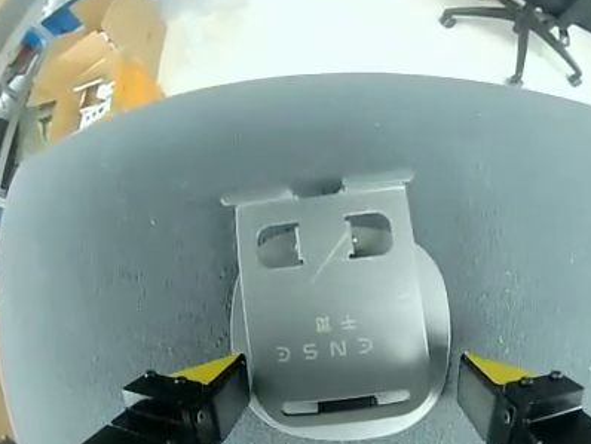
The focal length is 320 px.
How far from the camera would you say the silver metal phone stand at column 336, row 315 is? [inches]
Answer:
3.8 inches.
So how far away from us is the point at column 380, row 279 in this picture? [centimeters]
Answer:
9.7 centimeters.
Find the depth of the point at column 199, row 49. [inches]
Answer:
46.8 inches.
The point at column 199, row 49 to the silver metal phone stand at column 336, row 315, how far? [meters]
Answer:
1.424 meters.
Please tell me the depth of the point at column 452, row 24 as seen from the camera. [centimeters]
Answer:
99.8 centimeters.
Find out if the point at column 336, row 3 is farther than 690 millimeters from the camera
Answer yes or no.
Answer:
Yes.
